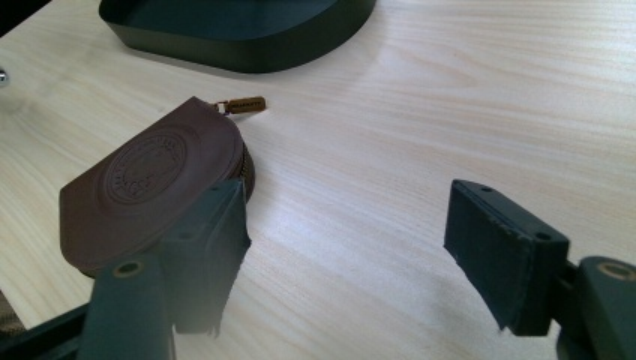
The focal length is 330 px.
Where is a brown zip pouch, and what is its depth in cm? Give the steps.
Position in the image: (125, 200)
Endpoints: (60, 229), (241, 137)
Size in the image = √((241 - 60)² + (229 - 137)²) = 203 px
Actual size ≈ 10.5 cm
Distance = focal length × actual size / size in the image = 330 × 10.5 / 203 = 17.1 cm
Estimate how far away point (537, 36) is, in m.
0.193
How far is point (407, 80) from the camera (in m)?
0.202
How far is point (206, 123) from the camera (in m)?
0.189
